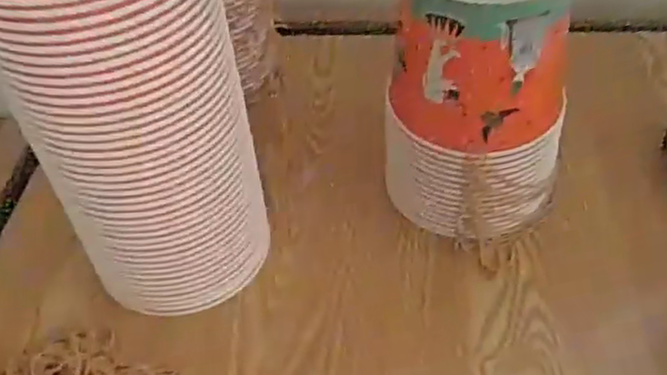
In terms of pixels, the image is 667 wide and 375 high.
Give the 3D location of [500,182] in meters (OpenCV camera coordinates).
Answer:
(0.146, -0.004, 0.589)

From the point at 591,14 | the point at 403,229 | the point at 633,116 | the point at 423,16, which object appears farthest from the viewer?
the point at 591,14

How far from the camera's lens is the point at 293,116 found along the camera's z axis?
80.9cm

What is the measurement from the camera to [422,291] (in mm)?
606

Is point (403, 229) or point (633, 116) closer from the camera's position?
point (403, 229)

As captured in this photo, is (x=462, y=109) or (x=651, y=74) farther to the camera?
(x=651, y=74)

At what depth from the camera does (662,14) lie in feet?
2.87

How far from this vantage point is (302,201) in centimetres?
70.7

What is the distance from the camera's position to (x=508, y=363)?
0.55 m

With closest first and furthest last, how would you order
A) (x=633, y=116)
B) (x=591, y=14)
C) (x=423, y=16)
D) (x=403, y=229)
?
(x=423, y=16), (x=403, y=229), (x=633, y=116), (x=591, y=14)

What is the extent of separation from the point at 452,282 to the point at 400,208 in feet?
0.34

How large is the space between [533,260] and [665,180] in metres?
0.20

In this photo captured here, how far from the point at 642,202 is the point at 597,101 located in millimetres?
218

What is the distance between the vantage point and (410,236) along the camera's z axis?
0.65 meters

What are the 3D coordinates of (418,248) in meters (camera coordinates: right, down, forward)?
(0.082, 0.059, 0.642)

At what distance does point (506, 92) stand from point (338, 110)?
0.30 m

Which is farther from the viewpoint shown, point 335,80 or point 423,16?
point 335,80

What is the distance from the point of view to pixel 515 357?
55.1cm

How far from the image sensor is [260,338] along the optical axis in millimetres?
591

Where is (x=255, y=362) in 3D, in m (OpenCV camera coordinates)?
(-0.066, 0.150, 0.574)

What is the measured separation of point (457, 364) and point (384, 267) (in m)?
0.12

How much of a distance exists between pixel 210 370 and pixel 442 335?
7.81 inches

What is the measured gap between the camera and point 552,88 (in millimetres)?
578
